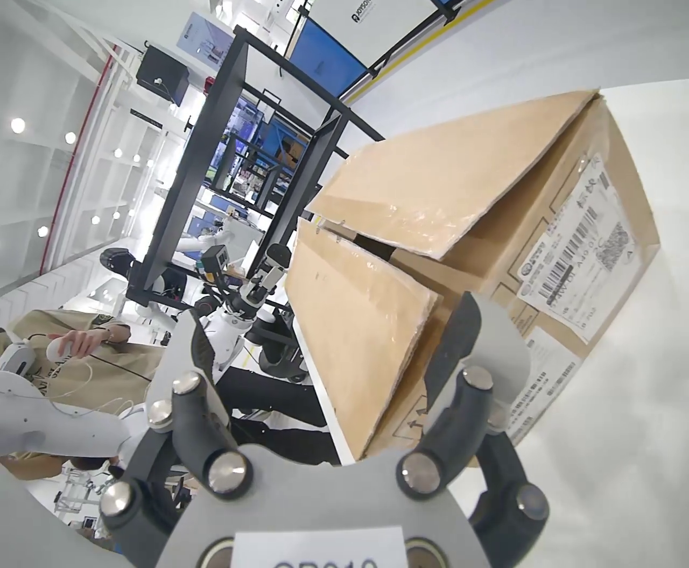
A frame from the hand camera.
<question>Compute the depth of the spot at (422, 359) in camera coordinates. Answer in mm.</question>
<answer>150 millimetres</answer>
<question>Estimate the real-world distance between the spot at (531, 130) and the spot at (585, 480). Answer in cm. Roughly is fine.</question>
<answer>25 centimetres</answer>
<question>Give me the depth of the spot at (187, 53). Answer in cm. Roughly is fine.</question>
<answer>288 centimetres</answer>
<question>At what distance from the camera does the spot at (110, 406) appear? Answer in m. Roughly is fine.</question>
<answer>0.73 metres</answer>
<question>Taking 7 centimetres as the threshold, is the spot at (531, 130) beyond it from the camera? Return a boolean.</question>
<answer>true</answer>
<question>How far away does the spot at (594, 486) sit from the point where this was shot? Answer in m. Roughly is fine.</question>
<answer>0.17 metres</answer>
